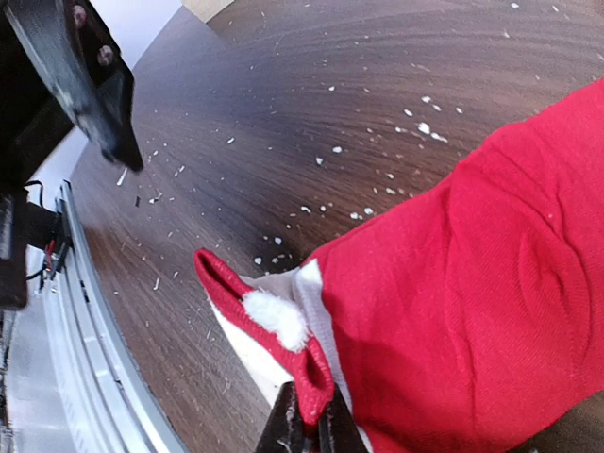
depth check: the point at <389, 58> vs the point at <420, 413>, which is farther
a) the point at <420, 413>
b) the point at <389, 58>
b
depth check: the point at <378, 232> vs the point at <293, 181>, which is farther
a) the point at <378, 232>
b) the point at <293, 181>
b
depth check: the point at <527, 17> vs the point at <147, 109>, which is farther
a) the point at <147, 109>
b) the point at <527, 17>
a
Please report the distance between the lens and the point at <428, 114>.
a) 12 cm
b) 18 cm
c) 8 cm
a
Measure the straight-line distance from the point at <389, 58> to the point at <147, 109>.
a) 138 cm
b) 30 cm
c) 64 cm
d) 14 cm
b
